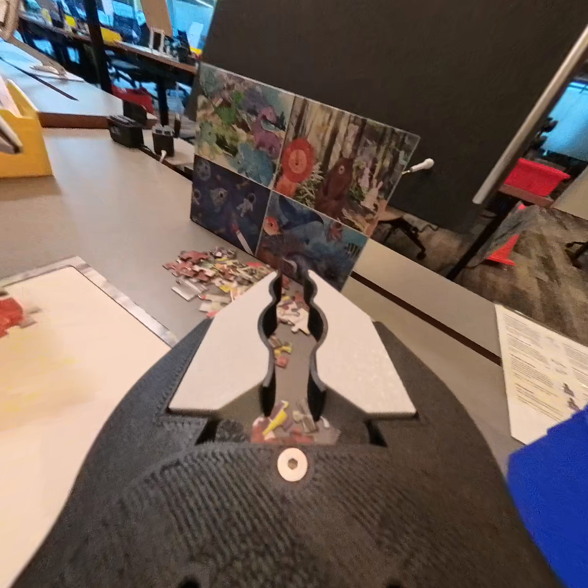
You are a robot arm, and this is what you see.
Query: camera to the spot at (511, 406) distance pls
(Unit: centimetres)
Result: 29.6
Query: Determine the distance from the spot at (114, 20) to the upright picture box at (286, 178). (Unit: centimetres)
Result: 615.3
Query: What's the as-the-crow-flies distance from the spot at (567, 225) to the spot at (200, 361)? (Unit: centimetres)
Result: 632.6
